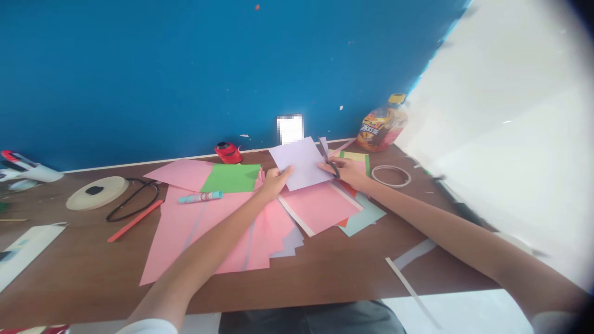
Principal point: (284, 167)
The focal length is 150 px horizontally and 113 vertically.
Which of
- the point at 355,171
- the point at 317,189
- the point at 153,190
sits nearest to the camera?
the point at 355,171

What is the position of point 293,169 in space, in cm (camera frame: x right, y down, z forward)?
(2.2, 0.8, 36.6)

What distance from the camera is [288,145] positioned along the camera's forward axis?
14.59 inches

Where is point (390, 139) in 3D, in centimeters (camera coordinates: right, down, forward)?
(30.3, -10.5, 41.5)

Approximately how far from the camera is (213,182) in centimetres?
43.4

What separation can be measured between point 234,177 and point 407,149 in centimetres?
53.8

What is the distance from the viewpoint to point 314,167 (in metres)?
0.37

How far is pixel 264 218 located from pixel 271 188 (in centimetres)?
9.6

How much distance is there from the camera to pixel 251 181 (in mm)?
431

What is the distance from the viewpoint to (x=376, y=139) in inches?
16.32

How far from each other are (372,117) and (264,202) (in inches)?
16.01

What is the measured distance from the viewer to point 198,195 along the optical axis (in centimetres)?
38.4

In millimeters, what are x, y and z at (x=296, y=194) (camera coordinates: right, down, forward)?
(30, 93, 373)

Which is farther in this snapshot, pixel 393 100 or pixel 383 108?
pixel 383 108

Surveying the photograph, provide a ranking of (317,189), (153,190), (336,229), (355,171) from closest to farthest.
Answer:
1. (336,229)
2. (355,171)
3. (317,189)
4. (153,190)

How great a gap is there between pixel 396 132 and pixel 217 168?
54.5 centimetres

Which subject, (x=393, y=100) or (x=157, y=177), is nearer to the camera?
(x=393, y=100)

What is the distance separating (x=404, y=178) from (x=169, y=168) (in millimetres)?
708

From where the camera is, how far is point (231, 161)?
47.6 centimetres

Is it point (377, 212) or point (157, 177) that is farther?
point (157, 177)

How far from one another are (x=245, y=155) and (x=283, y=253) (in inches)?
15.55

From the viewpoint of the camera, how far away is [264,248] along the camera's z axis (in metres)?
0.29

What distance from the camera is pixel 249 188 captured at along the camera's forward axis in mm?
413
